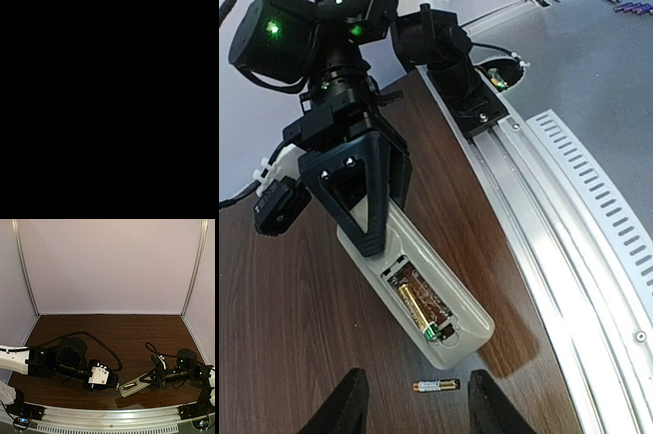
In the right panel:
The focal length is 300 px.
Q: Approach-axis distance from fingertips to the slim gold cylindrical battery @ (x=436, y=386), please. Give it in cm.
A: 10.9 cm forward.
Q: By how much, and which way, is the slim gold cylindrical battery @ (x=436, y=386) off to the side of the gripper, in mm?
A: Estimate: 18 mm right.
